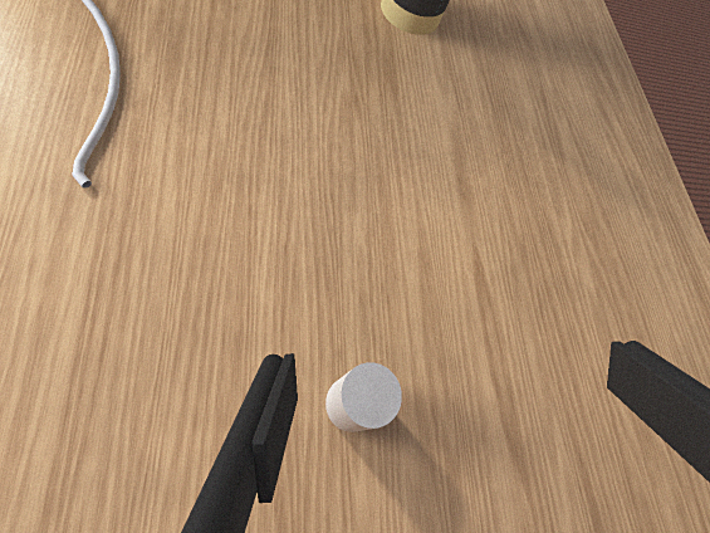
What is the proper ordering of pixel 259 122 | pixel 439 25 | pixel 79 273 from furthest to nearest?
1. pixel 439 25
2. pixel 259 122
3. pixel 79 273

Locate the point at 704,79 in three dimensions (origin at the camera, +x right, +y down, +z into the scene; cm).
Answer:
(152.6, -81.4, 180.1)

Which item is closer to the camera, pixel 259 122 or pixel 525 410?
pixel 525 410

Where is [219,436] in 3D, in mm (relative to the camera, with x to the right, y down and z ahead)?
(-57, 71, 183)

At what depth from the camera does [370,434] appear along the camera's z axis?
0.646 ft

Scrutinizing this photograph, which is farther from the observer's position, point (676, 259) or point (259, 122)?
point (676, 259)

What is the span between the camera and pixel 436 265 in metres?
0.240

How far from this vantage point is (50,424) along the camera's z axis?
0.171 meters

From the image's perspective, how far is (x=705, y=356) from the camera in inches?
10.26

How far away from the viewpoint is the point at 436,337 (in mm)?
223

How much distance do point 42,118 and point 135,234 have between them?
0.265 feet

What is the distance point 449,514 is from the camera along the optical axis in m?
0.192

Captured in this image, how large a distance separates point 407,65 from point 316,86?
7.3cm

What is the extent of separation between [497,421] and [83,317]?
7.79 inches

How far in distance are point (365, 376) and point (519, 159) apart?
0.653 feet

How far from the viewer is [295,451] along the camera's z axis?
187 mm

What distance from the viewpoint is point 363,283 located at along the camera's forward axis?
0.739 feet
